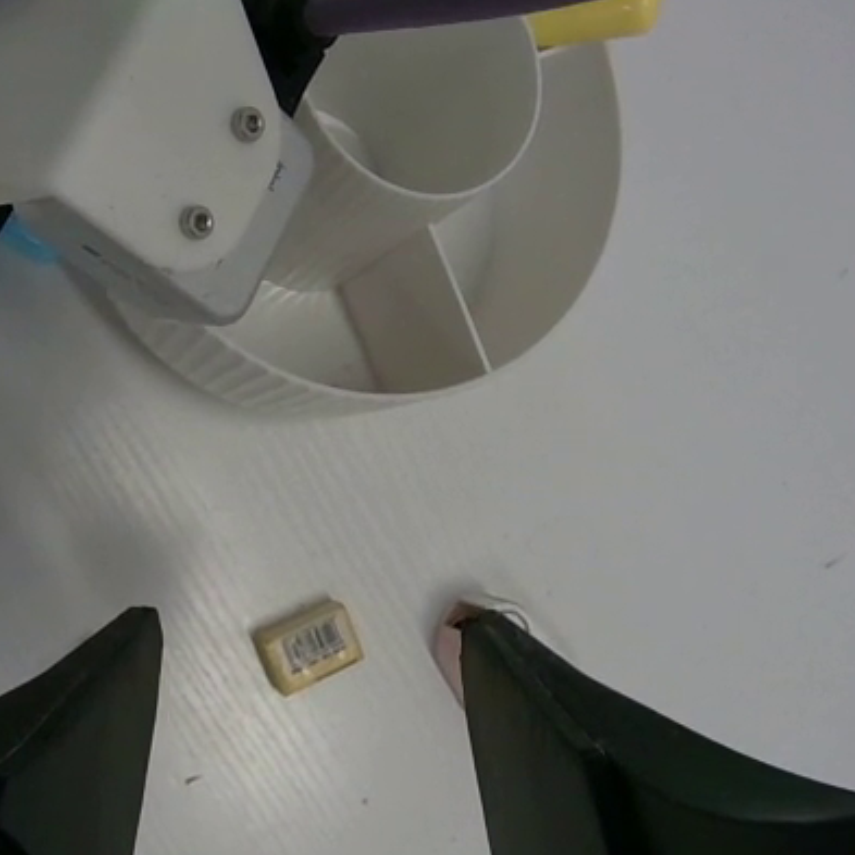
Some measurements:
Is the yellow marker near x=629, y=14 right of the gripper or left of it?
A) right
B) left
Answer: A
Say how far the tool tip is from the tan barcode block.
A) 32.2 cm
B) 15.1 cm
Answer: B
Report the distance the yellow marker near x=629, y=14 lies ahead of the fingertips along the gripper's heading.
A) 23.6 cm
B) 15.2 cm
Answer: B
